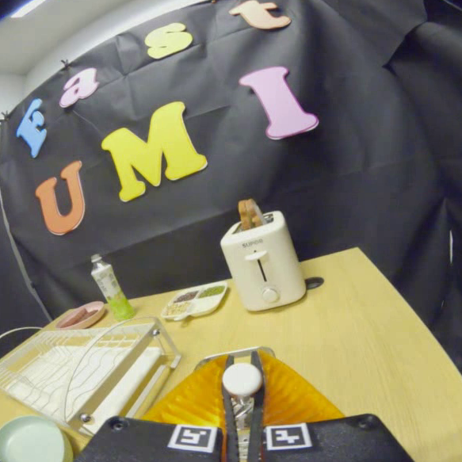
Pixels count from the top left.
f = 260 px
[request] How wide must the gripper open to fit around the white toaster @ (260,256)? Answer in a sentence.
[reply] The physical width of the white toaster @ (260,256) comes out to 11.6 centimeters.
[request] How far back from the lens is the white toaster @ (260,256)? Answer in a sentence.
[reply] From where the picture was taken, the white toaster @ (260,256) is about 40.0 centimeters away.
